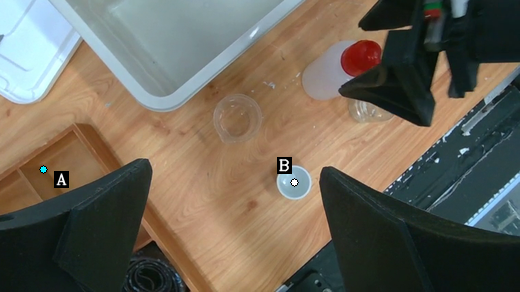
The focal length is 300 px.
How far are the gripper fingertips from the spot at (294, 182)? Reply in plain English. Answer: The Euclidean distance from the gripper fingertips to the spot at (294, 182) is 0.269 meters.
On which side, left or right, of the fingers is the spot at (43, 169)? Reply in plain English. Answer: For alignment with the spot at (43, 169), the direction of travel is left.
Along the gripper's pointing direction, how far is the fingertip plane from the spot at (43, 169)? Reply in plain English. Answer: Counting only the direction the gripper points, the spot at (43, 169) is ahead of the jaw tips by 0.128 meters.
